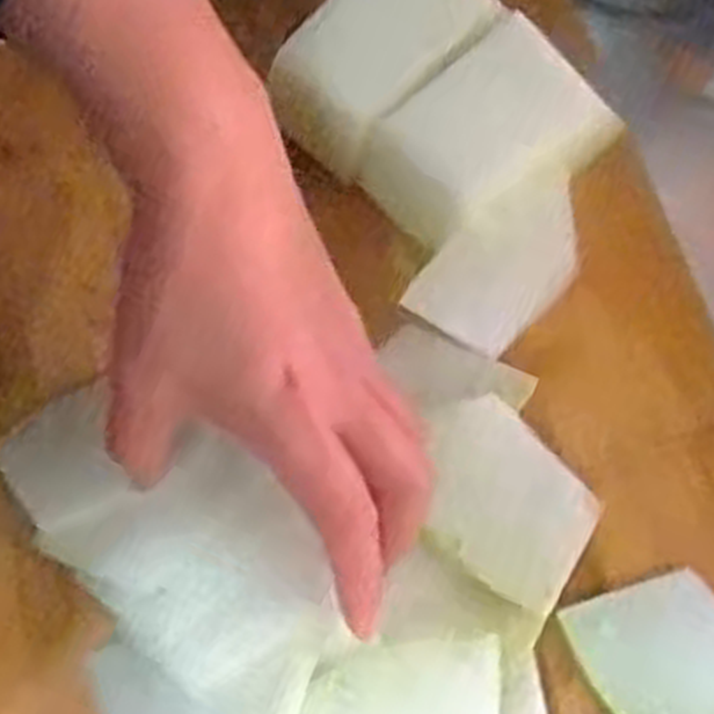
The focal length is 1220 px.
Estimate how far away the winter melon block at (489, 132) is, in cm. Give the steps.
Edge pixels: (393, 223), (574, 68)
Physical size: about 8.4 cm
Apparent size = sqrt((574 - 393)^2 + (223 - 68)^2) = 238 px
Depth = focal length * physical size / apparent size = 1220 * 8.4 / 238 = 43.1 cm
